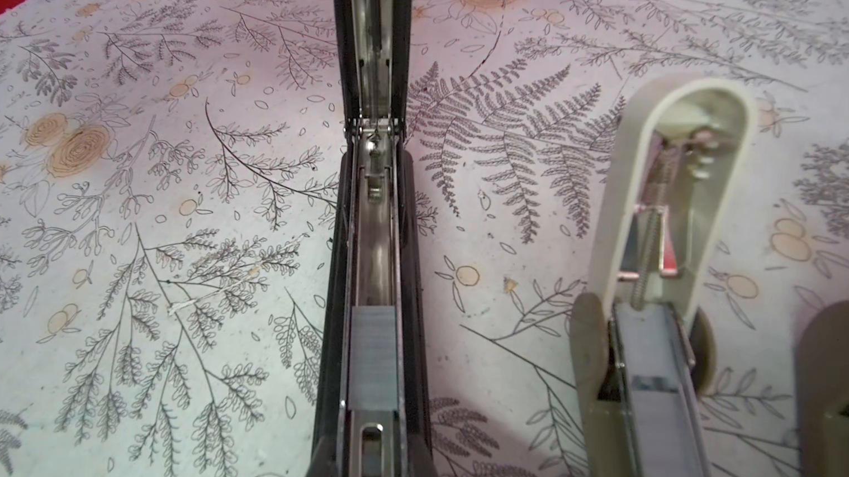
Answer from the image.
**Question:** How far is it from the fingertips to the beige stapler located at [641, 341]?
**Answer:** The gap is 7.9 cm.

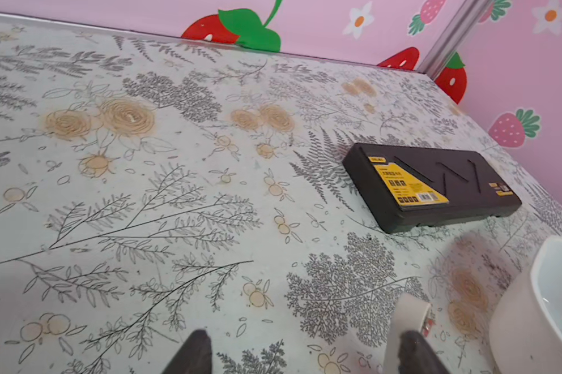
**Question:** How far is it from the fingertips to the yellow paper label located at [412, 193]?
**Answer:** The gap is 29.2 cm.

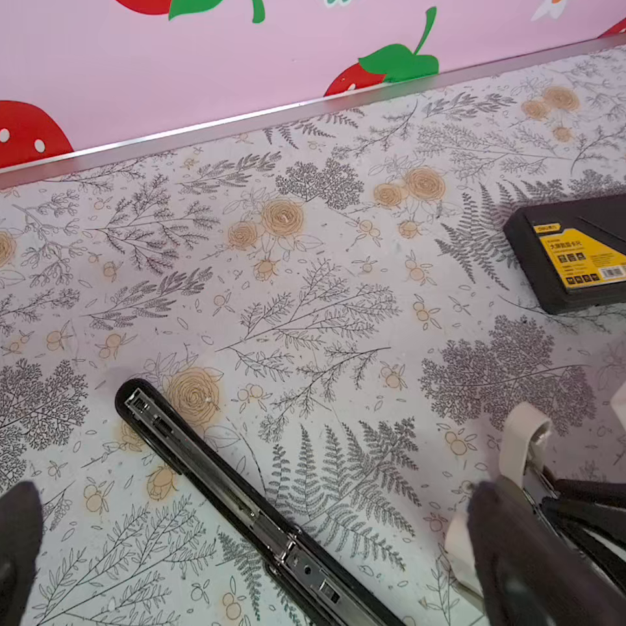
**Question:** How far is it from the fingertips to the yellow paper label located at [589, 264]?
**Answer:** The gap is 38.5 cm.

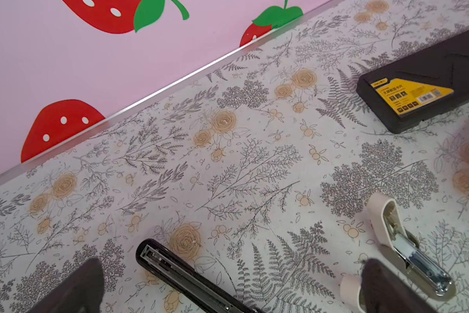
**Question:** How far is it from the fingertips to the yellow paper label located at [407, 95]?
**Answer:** The gap is 35.2 cm.

